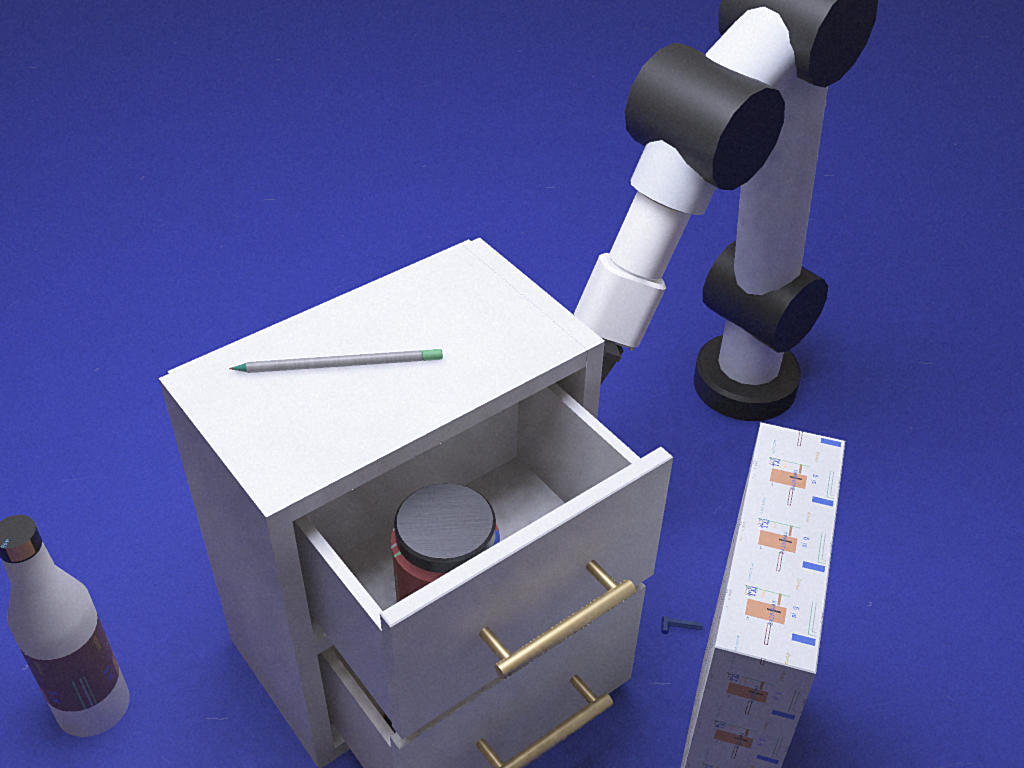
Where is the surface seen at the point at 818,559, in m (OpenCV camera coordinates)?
(0.188, 0.108, 0.697)

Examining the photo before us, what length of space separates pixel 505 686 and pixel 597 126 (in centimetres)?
100.7

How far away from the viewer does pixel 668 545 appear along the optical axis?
1084mm

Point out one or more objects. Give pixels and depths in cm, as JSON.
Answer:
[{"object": "box", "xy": [768, 605], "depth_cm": 67.2}, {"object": "pen", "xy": [340, 361], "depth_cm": 78.6}]

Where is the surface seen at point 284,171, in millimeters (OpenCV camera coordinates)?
(-307, -287, 1530)

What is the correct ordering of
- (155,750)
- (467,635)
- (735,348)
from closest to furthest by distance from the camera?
(467,635)
(155,750)
(735,348)

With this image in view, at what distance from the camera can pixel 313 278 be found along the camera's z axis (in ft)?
4.484

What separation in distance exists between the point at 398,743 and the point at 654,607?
1.103 ft

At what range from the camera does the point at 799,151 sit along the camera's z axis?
0.977m

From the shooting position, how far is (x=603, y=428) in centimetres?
81.2

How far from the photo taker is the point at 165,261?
1386 millimetres

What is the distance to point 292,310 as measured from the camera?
132.3 centimetres

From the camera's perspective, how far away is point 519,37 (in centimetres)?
181.5

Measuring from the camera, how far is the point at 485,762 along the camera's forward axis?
872mm

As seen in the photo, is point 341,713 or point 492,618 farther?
point 341,713

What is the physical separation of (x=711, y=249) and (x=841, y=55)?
0.526 metres

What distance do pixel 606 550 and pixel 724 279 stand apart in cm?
44.1

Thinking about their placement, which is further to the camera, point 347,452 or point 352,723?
point 352,723
